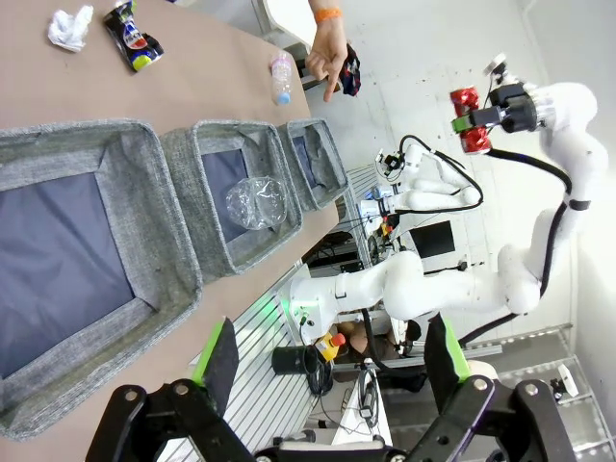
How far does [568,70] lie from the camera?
7.329 ft

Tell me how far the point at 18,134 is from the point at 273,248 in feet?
1.42

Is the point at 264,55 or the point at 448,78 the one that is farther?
the point at 448,78

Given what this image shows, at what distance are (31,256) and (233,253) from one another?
1.155 feet

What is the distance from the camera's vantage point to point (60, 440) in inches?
9.55

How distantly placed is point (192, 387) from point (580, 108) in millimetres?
748

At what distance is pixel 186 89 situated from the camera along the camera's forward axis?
1.795ft

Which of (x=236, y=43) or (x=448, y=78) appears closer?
(x=236, y=43)

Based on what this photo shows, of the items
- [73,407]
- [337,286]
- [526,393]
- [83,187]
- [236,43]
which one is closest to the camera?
[526,393]

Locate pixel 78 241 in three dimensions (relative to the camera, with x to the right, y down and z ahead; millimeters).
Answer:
(-255, 5, 323)

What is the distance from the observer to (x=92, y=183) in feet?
1.15

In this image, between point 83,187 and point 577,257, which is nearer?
point 83,187

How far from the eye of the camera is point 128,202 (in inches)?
15.17

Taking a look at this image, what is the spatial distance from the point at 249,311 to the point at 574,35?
312.0 cm

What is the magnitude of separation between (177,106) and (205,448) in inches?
21.87

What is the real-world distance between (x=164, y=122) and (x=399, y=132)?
329.0 centimetres

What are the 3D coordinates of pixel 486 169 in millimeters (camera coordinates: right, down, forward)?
(1778, -680, 3195)

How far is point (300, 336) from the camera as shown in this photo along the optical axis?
3.304ft

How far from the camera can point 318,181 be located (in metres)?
1.03

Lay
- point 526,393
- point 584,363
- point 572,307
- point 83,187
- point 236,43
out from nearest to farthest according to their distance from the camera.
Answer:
point 526,393 → point 83,187 → point 236,43 → point 584,363 → point 572,307

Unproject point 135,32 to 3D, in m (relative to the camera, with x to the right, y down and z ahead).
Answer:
(-0.249, -0.289, 0.389)

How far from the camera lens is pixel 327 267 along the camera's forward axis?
2.29 m

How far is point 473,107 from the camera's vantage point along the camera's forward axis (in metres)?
0.55
